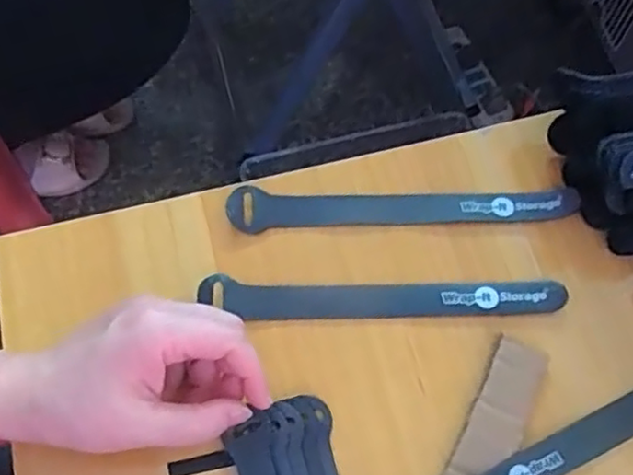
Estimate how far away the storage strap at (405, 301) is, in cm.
35.8
